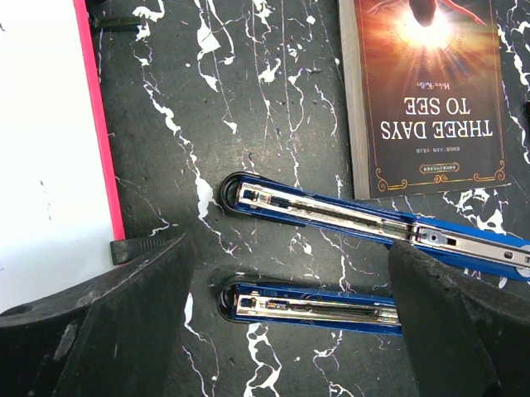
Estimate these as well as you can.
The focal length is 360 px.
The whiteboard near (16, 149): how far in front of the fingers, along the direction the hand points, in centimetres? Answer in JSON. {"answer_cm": 4.0}
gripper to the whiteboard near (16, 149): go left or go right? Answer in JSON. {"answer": "left"}
